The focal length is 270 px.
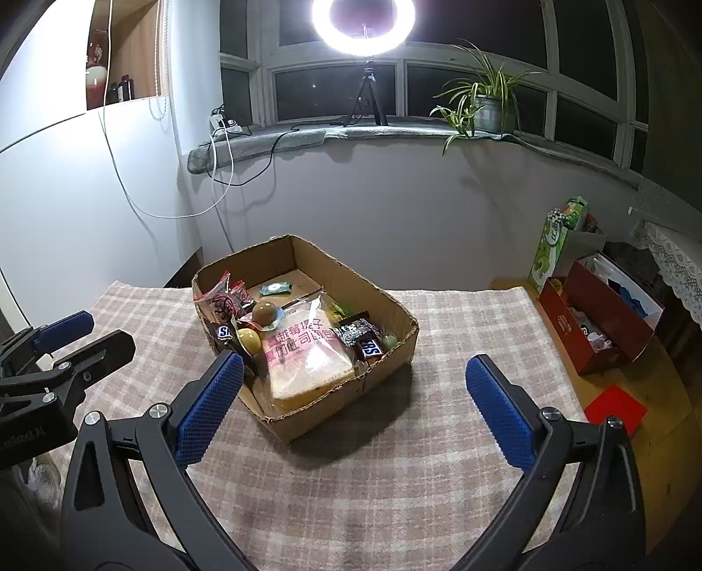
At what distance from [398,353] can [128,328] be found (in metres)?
0.411

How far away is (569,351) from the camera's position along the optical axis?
1.677 feet

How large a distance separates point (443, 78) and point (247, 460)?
154.0cm

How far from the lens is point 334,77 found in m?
1.102

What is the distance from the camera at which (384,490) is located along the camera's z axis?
167mm

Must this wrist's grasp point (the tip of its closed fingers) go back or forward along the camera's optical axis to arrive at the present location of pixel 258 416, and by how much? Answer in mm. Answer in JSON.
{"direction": "forward", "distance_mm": 40}

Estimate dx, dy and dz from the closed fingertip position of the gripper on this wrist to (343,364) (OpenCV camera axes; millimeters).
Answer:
(-10, 41, 107)

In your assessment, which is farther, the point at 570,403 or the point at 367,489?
the point at 570,403

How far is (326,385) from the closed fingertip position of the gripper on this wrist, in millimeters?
110

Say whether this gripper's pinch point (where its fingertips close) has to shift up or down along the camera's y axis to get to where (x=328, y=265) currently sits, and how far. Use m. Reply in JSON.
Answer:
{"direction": "up", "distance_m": 0.053}

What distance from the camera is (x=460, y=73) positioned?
100.1cm

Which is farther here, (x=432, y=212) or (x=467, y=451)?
(x=432, y=212)

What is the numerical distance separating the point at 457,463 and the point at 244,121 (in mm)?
1494

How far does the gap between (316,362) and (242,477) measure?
132 millimetres

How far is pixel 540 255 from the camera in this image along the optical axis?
70.2 centimetres

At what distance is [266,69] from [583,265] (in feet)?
5.152

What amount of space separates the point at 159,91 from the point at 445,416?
96.9 centimetres

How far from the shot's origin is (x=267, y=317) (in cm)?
27.1

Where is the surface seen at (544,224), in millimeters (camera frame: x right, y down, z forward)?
(586, -164, 668)

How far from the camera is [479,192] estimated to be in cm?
64.5

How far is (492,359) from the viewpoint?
271 mm

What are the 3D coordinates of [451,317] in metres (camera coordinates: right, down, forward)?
(0.128, 0.051, 0.333)

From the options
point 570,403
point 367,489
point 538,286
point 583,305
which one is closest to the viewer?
point 367,489

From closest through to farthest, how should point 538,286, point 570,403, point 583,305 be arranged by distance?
point 570,403, point 583,305, point 538,286

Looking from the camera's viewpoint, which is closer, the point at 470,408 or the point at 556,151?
the point at 470,408

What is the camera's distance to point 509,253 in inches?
29.06

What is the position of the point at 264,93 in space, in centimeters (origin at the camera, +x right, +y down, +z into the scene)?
(-45.9, -95.4, 111.2)
